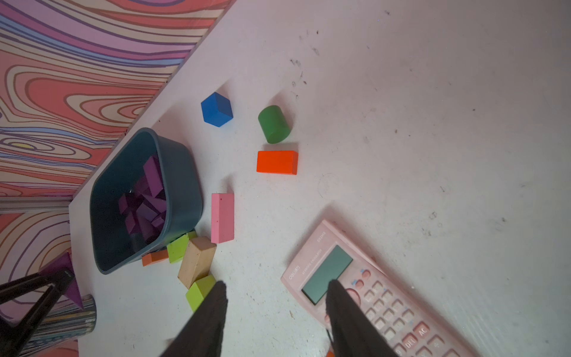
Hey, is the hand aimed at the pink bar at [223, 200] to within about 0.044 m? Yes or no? no
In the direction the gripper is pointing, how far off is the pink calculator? around 0.082 m
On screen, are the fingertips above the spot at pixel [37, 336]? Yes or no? yes
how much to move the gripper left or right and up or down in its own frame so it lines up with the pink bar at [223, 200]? left: 0.073 m, down: 0.056 m
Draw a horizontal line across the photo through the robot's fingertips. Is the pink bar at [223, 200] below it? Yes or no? no
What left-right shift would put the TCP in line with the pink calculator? right: 0.051 m
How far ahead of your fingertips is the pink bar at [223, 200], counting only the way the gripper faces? around 0.165 m
